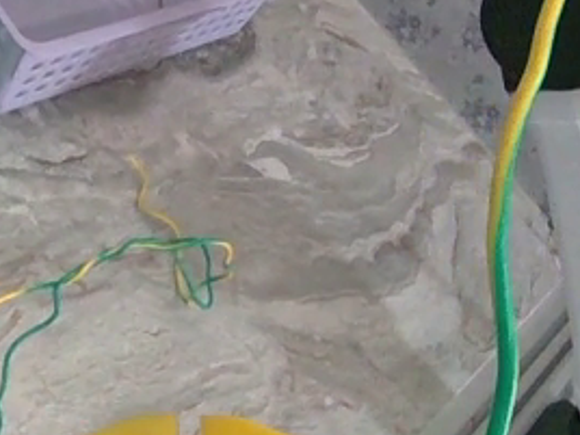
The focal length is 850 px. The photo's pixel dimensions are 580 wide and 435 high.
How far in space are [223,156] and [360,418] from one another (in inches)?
7.77

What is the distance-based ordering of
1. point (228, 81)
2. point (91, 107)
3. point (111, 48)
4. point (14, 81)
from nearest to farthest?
1. point (14, 81)
2. point (111, 48)
3. point (91, 107)
4. point (228, 81)

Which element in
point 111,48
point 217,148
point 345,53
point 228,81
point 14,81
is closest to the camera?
point 14,81

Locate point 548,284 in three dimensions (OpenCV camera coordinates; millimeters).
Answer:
(207, 53, 729)

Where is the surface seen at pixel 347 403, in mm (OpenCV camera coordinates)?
(34, 117, 558)

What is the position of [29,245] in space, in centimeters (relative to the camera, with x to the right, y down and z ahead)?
(-15.3, 1.7, 48.6)

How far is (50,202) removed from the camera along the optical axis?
1.669 ft

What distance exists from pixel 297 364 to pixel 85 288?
0.477ft

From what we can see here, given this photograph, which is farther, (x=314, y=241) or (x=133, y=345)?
(x=314, y=241)

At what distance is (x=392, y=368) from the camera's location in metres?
0.593

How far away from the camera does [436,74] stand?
0.864 metres

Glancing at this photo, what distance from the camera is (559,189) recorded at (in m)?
0.431

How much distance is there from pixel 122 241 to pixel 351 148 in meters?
0.231

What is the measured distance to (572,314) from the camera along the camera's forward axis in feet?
1.532

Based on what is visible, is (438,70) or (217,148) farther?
(438,70)

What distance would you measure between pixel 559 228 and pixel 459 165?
306 mm

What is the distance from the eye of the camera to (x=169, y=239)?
54.3 cm

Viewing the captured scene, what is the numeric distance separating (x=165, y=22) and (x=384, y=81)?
278mm

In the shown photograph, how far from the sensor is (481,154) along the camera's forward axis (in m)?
0.769

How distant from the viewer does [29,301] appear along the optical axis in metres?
0.469

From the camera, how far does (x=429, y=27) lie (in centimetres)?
84.8

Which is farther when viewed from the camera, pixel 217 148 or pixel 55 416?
pixel 217 148

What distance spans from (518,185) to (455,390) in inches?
9.53
